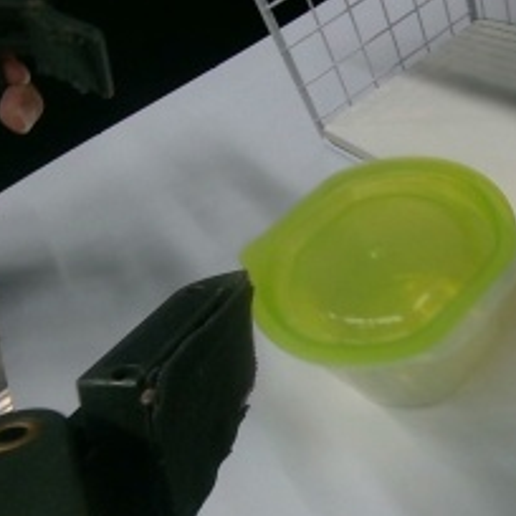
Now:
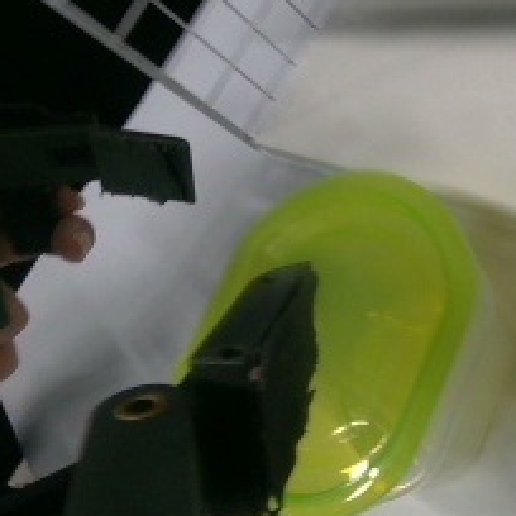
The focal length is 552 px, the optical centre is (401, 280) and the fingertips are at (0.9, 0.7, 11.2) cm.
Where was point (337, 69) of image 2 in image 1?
[411, 102]
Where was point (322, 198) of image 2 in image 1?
[407, 171]
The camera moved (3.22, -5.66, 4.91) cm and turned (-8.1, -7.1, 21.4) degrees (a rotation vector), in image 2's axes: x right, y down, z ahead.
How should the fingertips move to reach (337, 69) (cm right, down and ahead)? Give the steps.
Same point in image 1: (411, 102)
Lens distortion: small
With the camera's turn undone = (411, 102) rotated by (8.1, 7.1, -21.4) degrees = (396, 9)
Shift in y = 9 - 69 = -60 px
Pixels from centre = 9 - 280 = -271 px
Depth = (focal length * move down - pixels from centre * move ahead) / shift = (552 * (-5.66) - (-271) * 4.91) / (-60) = (-3124.32 - (-1330.61)) / (-60) = -1793.71 / (-60) = 29.9 cm
Right of the camera = (x - centre x) * depth / focal length = (337 - 401) * 29.9 / 552 = -3.5 cm
Down from the camera = (y - centre y) * depth / focal length = (69 - 280) * 29.9 / 552 = -11.4 cm
From the fingertips = (right, down, depth) - fingertips = (-3.5, -11.4, 29.9) - (0.9, 0.7, 11.2) = (-4.4, -12.1, 18.7) cm
Between the fingers? no
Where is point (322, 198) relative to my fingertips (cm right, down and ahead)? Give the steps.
Same point in image 1: (407, 171)
Lens distortion: small
With the camera's turn undone = (407, 171) rotated by (8.1, 7.1, -21.4) degrees = (419, 81)
Shift in y = 81 - 198 = -117 px
Pixels from centre = 81 - 280 = -199 px
Depth = (focal length * move down - pixels from centre * move ahead) / shift = (552 * (-5.66) - (-199) * 4.91) / (-117) = (-3124.32 - (-977.09)) / (-117) = -2147.23 / (-117) = 18.4 cm
Right of the camera = (x - centre x) * depth / focal length = (322 - 401) * 18.4 / 552 = -2.6 cm
Down from the camera = (y - centre y) * depth / focal length = (198 - 280) * 18.4 / 552 = -2.7 cm
From the fingertips = (right, down, depth) - fingertips = (-2.6, -2.7, 18.4) - (0.9, 0.7, 11.2) = (-3.5, -3.4, 7.2) cm
Between the fingers? no
